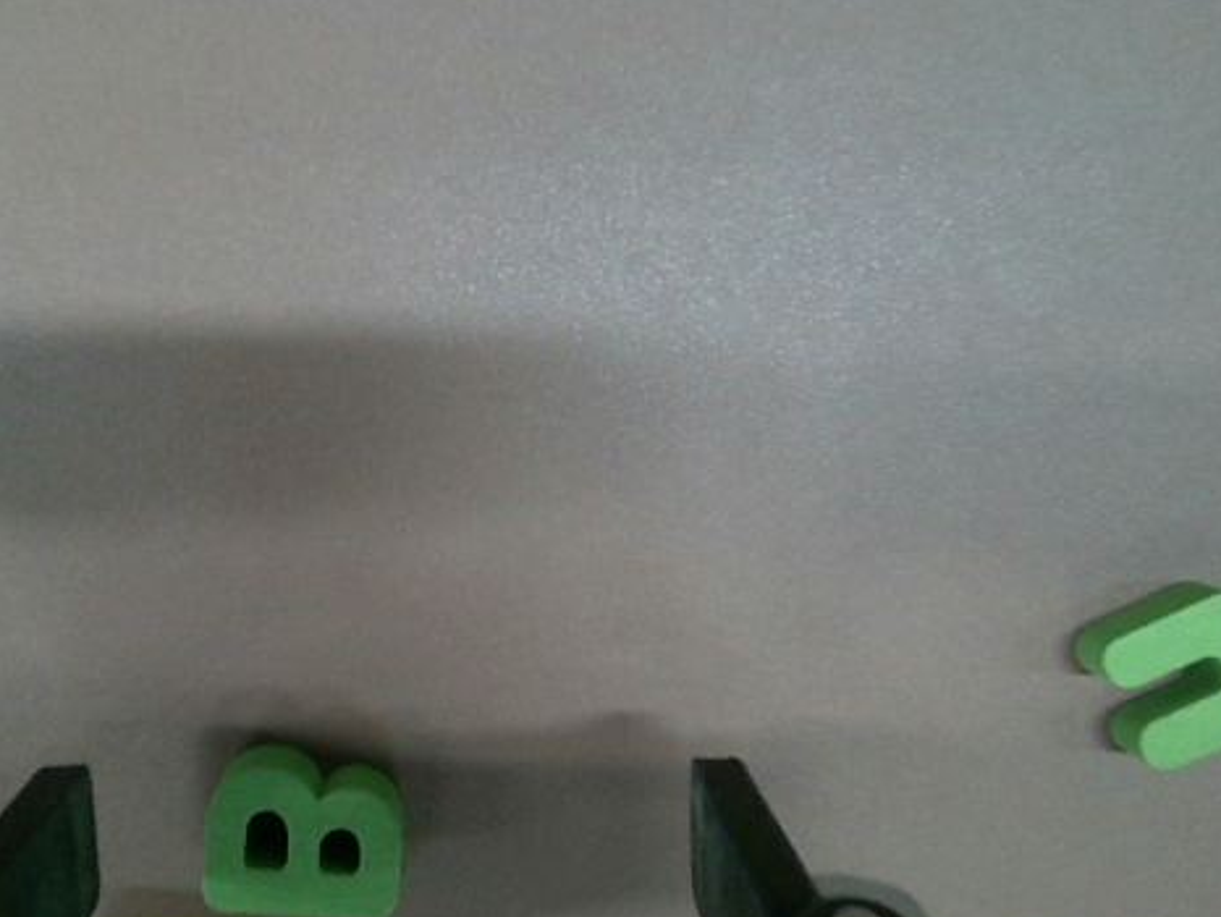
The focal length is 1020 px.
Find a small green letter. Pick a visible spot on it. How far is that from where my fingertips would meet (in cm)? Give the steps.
Where the fingertips would meet: at (394, 779), depth ~ 16.4 cm
Small green letter: at (1193, 630), depth ~ 15.5 cm
Forward = object depth - fingertip depth = 15.5 - 16.4 = -0.9 cm
Right of the fingertips ~ 12.4 cm
Down from the fingertips ~ -2.6 cm
Distance = sqrt(forward**2 + right**2 + down**2) = sqrt((-0.9)**2 + 12.4**2 + (-2.6)**2) = 12.7 cm
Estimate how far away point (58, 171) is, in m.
0.157
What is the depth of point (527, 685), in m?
0.164
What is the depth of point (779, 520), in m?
0.161
